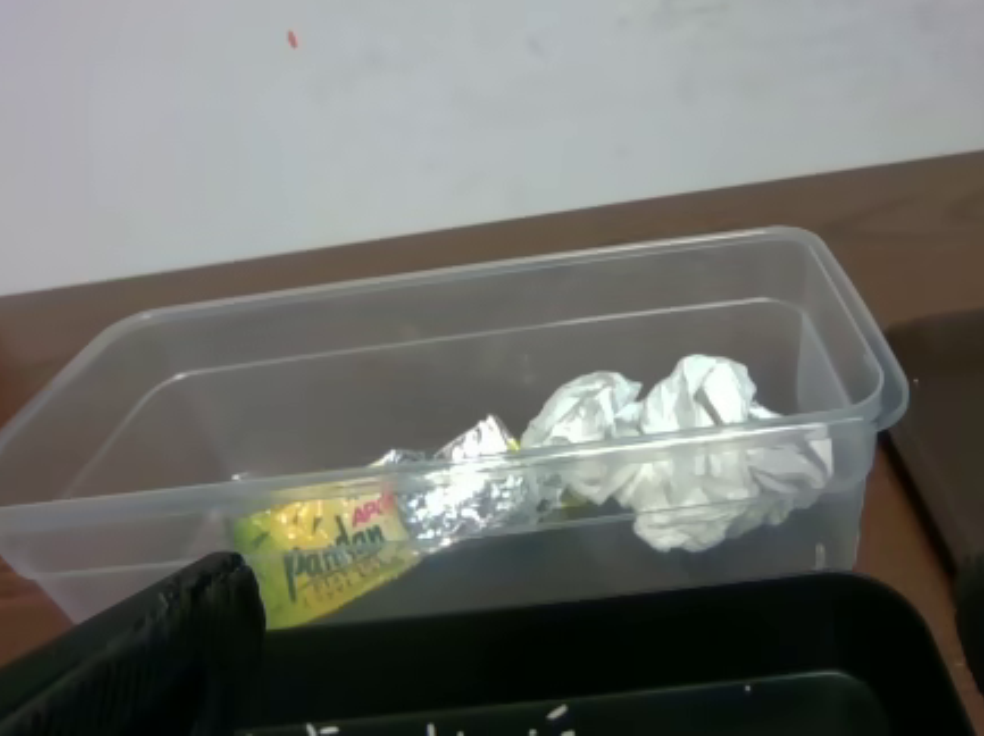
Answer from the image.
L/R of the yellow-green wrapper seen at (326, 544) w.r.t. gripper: left
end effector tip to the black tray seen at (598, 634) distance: 0.165 m
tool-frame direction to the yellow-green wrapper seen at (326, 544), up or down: down
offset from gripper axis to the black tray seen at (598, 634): 0.001 m left; 0.128 m down
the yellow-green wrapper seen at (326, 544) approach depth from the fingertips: 0.112 m
